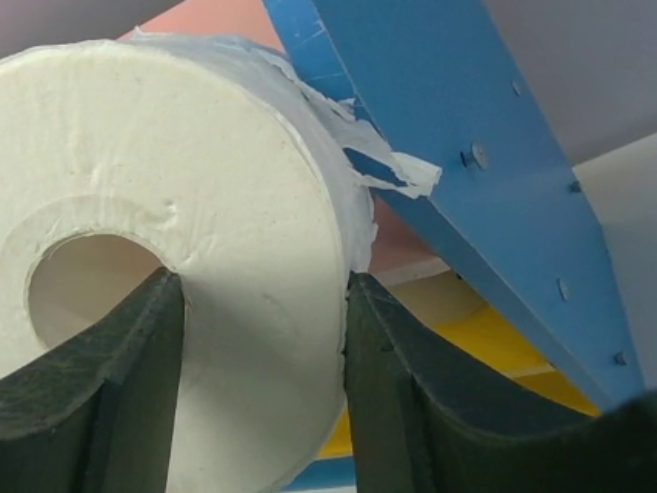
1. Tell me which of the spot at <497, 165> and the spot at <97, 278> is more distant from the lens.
spot at <497, 165>
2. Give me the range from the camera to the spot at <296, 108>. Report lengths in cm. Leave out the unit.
13.7
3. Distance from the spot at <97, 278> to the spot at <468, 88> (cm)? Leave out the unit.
18.9
